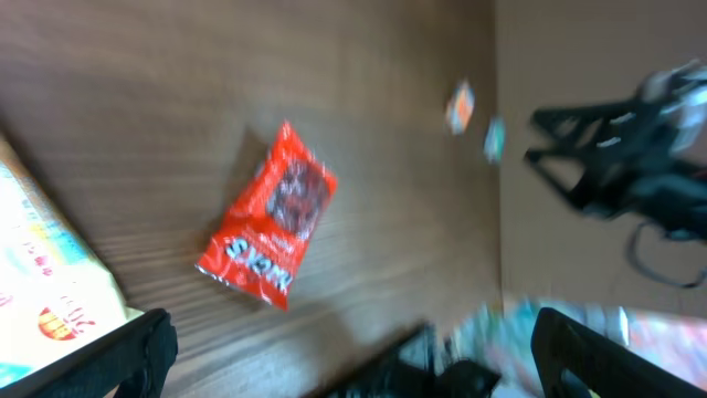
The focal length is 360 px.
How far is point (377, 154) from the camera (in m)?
0.520
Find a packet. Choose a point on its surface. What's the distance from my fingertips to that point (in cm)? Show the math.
Where the fingertips would meet: at (349, 326), depth ≈ 9.5 cm
Packet: at (251, 259), depth ≈ 33.9 cm
Forward = object depth - fingertip depth = 33.9 - 9.5 = 24.4 cm
Right of the fingertips ≈ -9.5 cm
Down from the fingertips ≈ 2.3 cm
Straight-line distance = √(forward² + right² + down²) = √(24.4² + (-9.5)² + 2.3²) = 26.3 cm
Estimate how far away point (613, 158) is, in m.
0.269
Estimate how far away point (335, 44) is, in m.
0.454
